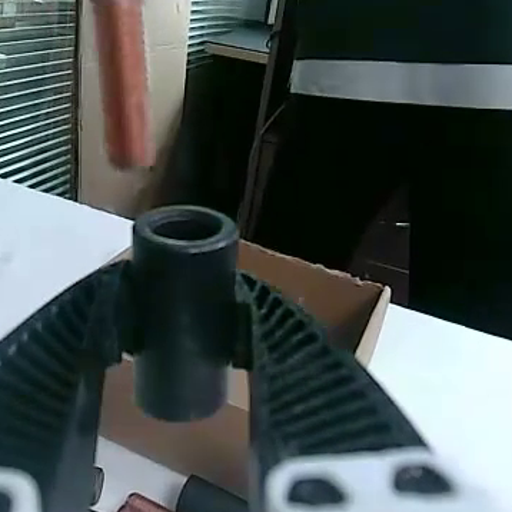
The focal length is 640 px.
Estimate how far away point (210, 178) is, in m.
1.71
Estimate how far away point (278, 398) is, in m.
0.10
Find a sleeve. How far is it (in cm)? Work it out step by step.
Position in the image: (186, 309)
Opposite edges: (181, 206), (181, 421)
Size in the image = 421 - 206 = 215 px
Physical size ≈ 4.5 cm
Distance = focal length · physical size / size in the image = 640 · 4.5 / 215 = 13.4 cm
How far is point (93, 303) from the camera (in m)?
0.12
